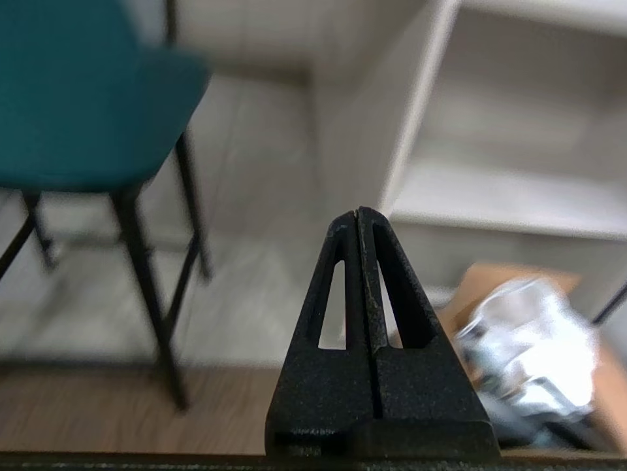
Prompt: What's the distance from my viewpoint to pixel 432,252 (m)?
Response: The depth is 1.147 metres.

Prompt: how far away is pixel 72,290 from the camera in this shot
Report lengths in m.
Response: Pixel 72,290 sits about 1.062 metres away.

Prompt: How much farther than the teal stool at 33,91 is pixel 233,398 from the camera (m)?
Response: That's about 0.491 metres.

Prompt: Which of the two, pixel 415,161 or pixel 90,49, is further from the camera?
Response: Farther: pixel 415,161

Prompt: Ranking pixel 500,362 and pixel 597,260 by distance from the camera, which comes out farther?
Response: Pixel 597,260, it's more distant.

